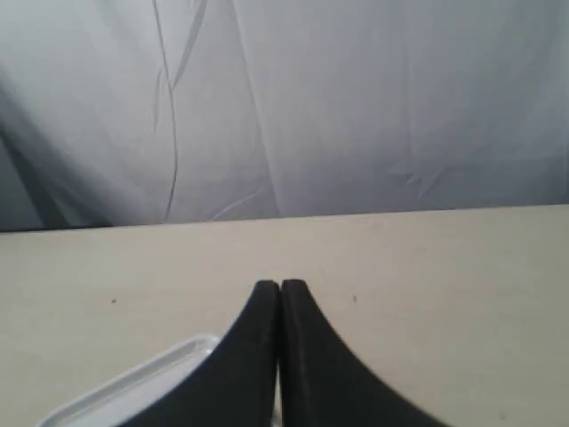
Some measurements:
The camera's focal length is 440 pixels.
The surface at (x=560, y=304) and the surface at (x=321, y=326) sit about 17.9in from each other.
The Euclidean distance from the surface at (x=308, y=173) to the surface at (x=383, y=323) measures 14.7in.
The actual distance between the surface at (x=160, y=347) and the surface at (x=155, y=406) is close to 17.9in.
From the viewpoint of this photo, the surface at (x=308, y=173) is 31.0in away.
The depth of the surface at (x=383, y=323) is 18.2in.
